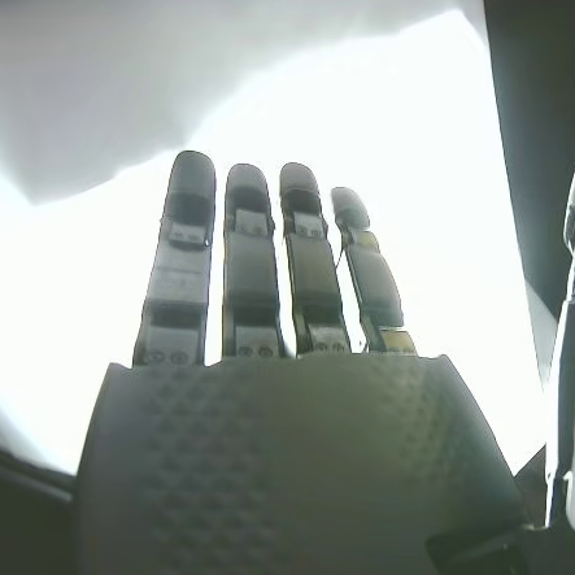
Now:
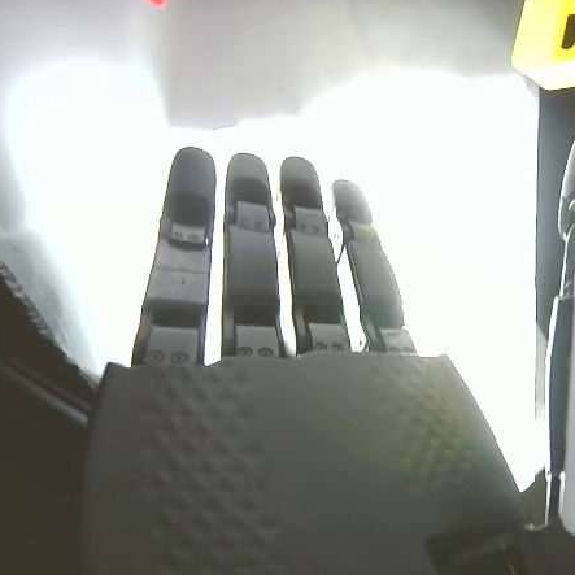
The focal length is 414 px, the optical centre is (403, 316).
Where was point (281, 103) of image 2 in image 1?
[160, 138]
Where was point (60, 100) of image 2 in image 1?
out of view
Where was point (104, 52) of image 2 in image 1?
out of view
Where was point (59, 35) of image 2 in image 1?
out of view
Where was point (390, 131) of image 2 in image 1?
[305, 131]
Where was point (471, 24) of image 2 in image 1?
out of view
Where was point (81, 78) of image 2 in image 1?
out of view
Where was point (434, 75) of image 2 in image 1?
[345, 45]
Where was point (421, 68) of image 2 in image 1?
[326, 40]
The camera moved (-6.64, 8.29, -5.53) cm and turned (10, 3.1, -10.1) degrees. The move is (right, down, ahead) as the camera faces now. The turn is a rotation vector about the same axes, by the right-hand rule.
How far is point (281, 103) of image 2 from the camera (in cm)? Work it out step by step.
In image 1: (160, 138)
Lens distortion: too large to triangulate
Depth ≈ 37.1 cm
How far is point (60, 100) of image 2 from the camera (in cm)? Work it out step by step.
In image 1: out of view, so can't triangulate
Depth ≈ 28.3 cm
